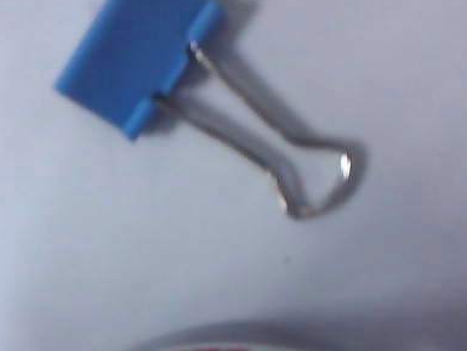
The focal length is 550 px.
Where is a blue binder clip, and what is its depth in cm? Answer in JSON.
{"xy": [149, 29], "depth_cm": 8.5}
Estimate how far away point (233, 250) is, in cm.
9.6
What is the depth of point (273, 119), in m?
0.090
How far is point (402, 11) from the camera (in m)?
0.084
